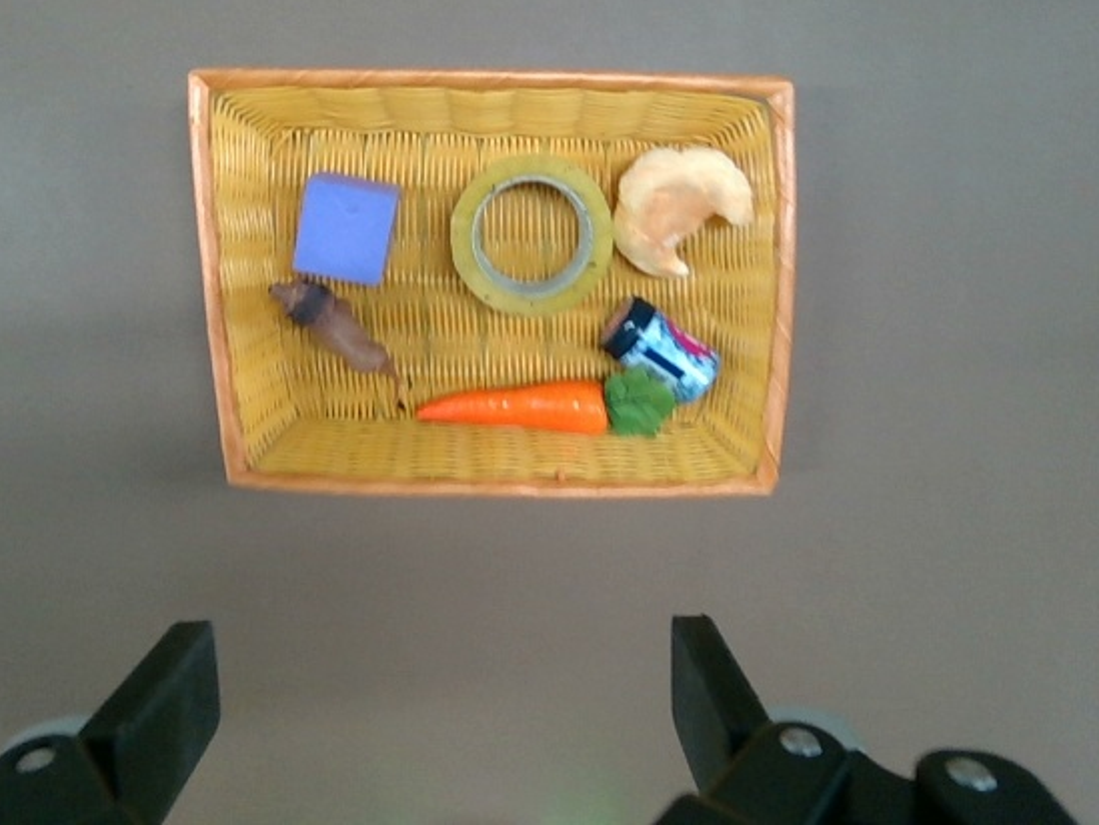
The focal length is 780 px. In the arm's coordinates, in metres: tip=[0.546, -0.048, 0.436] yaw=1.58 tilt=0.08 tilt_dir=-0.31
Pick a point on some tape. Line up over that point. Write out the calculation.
Tape: at (503, 293)
Going straight down, the gripper lands at: (490, 318)
Gap right in the image: about 0.010 m
Gap up in the image: about 0.025 m
Image right, in the arm's axes = (cos(yaw), sin(yaw)) = (cos(1.58), sin(1.58)) = (-0.009, 1.000)
Image up, in the arm's axes = (-sin(yaw), cos(yaw)) = (-1.000, -0.009)
Move = gap right * image right + gap up * image up = 0.010 * (-0.009, 1.000) + 0.025 * (-1.000, -0.009) = (-0.025, 0.010) m
Goal = tip + move = (0.546, -0.048) + (-0.025, 0.010) = (0.521, -0.038) m
Distance to move = sqrt((-0.025)^2 + 0.010^2) = 0.027 m
Lined up before the move (within 0.02 m)? 0.027 >= 0.02, so no
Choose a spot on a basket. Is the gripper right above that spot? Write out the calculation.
Basket: at (317, 425)
Going straight down, the gripper lands at: (490, 318)
Gap right in the image: about -0.132 m
Gap up in the image: about -0.078 m
Image right, in the arm's axes = (cos(yaw), sin(yaw)) = (cos(1.58), sin(1.58)) = (-0.009, 1.000)
Image up, in the arm's axes = (-sin(yaw), cos(yaw)) = (-1.000, -0.009)
Move = gap right * image right + gap up * image up = -0.132 * (-0.009, 1.000) + (-0.078) * (-1.000, -0.009) = (0.079, -0.131) m
Goal = tip + move = (0.546, -0.048) + (0.079, -0.131) = (0.625, -0.179) m
Distance to move = sqrt(0.079^2 + (-0.131)^2) = 0.153 m
Lined up (within 0.02 m)? 0.153 >= 0.02, so no
